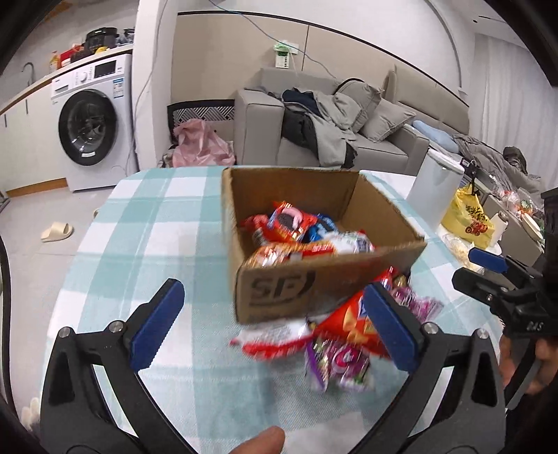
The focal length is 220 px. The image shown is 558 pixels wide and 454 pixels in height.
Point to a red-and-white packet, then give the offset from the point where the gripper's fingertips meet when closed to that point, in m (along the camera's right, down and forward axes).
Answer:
(275, 339), offset (0.000, 0.063, 0.024)

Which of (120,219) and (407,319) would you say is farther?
(120,219)

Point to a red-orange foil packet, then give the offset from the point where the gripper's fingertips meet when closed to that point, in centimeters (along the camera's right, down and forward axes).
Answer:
(345,324), offset (5.6, 4.9, 1.8)

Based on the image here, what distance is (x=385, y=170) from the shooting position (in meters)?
1.35

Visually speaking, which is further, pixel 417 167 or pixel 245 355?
pixel 417 167

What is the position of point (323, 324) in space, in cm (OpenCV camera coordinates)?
(4.0, 8.6, 15.8)

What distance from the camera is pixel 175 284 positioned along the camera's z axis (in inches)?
3.83

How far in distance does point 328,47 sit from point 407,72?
3.111ft

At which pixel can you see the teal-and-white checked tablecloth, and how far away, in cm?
(140, 244), 27.9 cm

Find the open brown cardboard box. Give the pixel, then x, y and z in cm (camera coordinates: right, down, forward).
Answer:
[324,290], at (4.6, 6.7, 19.2)

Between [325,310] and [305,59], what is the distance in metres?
1.91

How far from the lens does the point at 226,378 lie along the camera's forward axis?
0.16 m

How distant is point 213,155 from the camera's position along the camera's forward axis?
56.30 inches

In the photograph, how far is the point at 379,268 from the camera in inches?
7.52

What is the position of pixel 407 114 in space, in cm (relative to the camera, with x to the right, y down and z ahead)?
(102.9, -81.3, 128.7)

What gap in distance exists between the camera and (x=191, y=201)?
14.92 inches

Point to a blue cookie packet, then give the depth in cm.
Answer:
(322, 225), 28.9 cm

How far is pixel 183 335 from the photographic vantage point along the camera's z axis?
0.19m

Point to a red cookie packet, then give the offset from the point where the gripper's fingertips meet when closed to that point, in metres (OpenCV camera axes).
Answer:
[285, 224], offset (0.012, -0.029, 0.120)

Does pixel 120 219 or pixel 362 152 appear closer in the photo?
pixel 120 219

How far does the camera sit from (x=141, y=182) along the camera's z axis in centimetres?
41.0

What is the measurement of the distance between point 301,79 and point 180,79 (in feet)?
3.23

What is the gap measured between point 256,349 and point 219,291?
11.3cm
